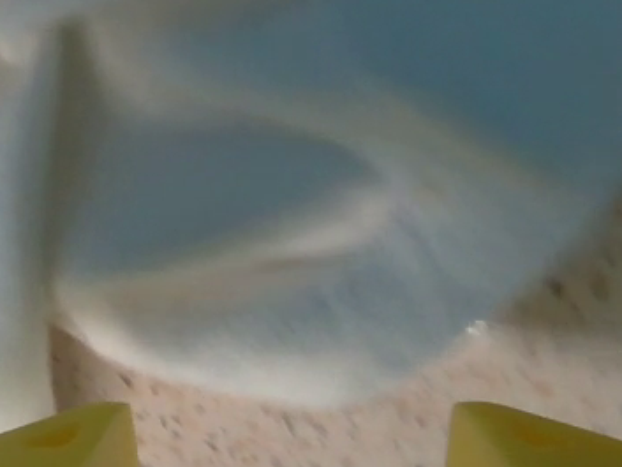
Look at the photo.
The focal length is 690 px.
Please estimate how far the white t-shirt at x=332, y=67 lies from pixel x=173, y=164. (Unit: cm) 3.1
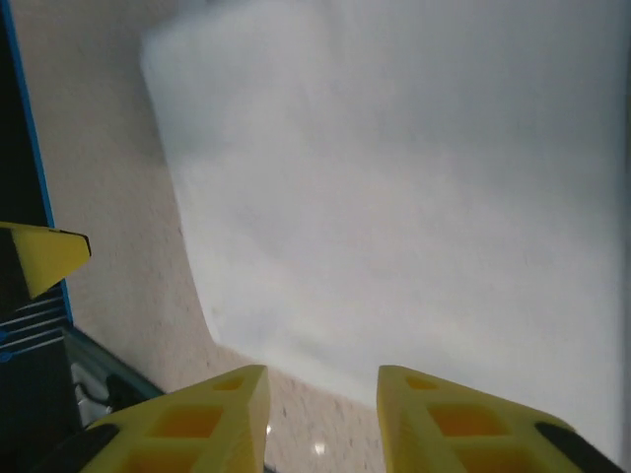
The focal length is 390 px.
Please estimate how far the white t-shirt at x=414, y=177 lies from pixel x=545, y=255. (Unit: cm) 6.5
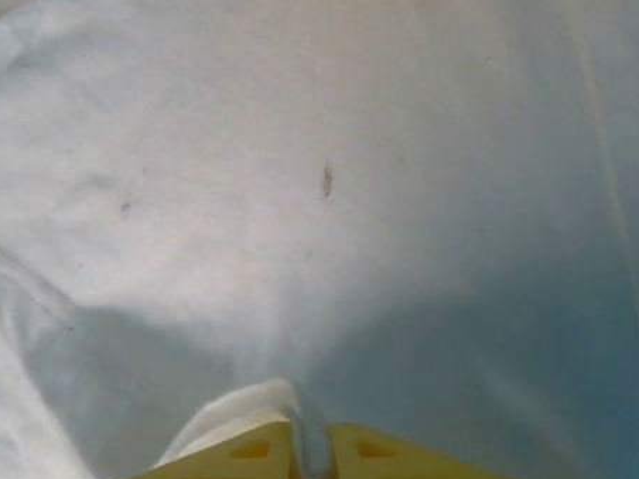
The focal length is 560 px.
Please estimate how far the white t-shirt at x=315, y=180 lies from pixel x=48, y=345. (Unit: cm) 10.3
